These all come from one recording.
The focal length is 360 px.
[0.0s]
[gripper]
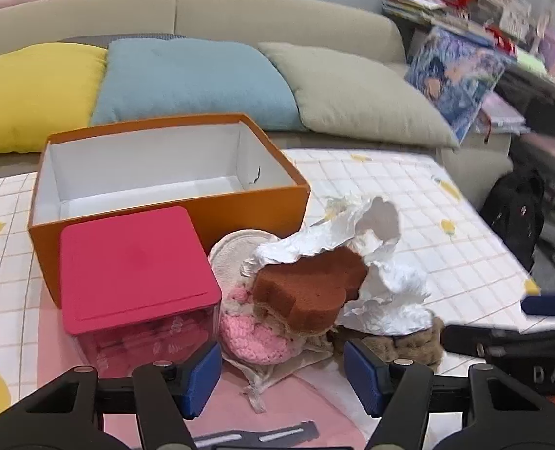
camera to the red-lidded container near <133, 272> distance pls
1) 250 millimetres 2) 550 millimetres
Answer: 1)
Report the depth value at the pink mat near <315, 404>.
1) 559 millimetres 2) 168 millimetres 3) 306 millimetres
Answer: 3)
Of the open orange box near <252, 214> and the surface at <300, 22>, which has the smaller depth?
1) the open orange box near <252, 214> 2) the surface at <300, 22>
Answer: 1)
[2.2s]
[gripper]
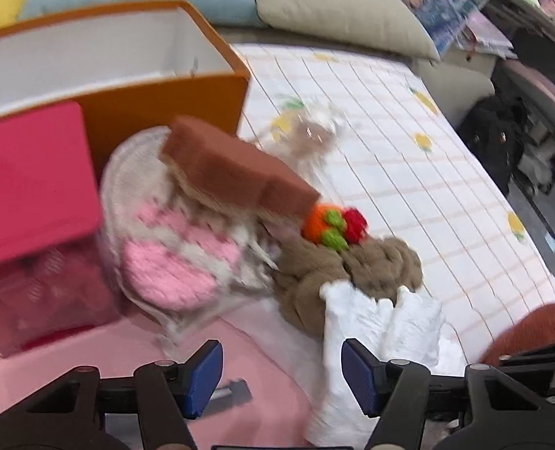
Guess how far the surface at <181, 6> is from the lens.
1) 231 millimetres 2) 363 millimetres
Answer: 2)
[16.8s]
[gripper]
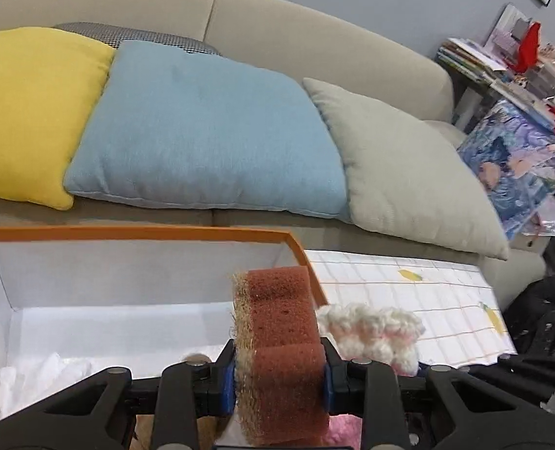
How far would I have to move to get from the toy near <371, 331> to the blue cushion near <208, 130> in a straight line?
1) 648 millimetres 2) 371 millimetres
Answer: 2)
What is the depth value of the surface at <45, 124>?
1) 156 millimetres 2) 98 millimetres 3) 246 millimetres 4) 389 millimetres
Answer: 4)
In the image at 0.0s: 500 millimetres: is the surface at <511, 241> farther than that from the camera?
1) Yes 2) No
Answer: 1)
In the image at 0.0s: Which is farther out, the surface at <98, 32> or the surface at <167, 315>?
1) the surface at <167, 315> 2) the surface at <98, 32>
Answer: 2)
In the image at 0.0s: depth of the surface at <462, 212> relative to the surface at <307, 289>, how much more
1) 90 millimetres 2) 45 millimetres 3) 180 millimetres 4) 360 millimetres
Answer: 4)
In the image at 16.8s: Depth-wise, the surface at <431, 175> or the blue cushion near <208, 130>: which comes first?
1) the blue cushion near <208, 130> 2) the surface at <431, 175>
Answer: 1)
